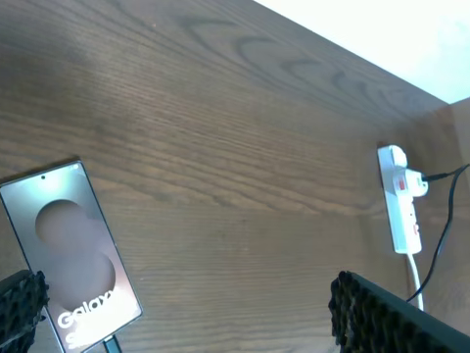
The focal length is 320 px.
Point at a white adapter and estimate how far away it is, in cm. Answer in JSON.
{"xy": [405, 186], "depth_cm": 57.6}
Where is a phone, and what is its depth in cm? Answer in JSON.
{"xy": [48, 197], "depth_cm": 28.7}
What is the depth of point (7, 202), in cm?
27.0
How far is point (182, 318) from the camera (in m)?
0.340
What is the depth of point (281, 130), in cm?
49.3
